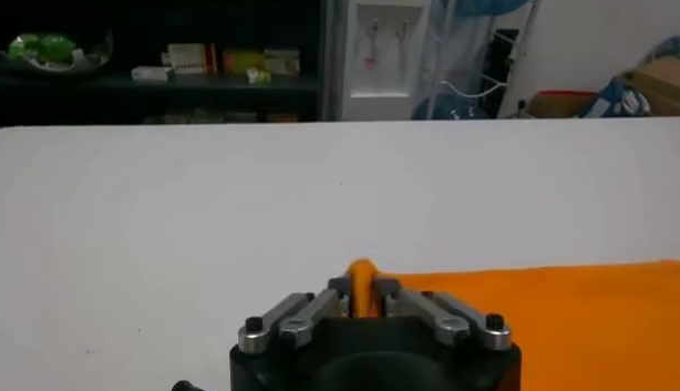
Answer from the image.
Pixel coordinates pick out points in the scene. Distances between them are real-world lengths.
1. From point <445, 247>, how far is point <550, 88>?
209.2 cm
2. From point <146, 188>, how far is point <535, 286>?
30.5 cm
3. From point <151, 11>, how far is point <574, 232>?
167.7 cm
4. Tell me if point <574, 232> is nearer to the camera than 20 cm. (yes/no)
no
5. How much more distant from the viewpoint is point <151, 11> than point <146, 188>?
115.4 cm
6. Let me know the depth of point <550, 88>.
194.9 cm
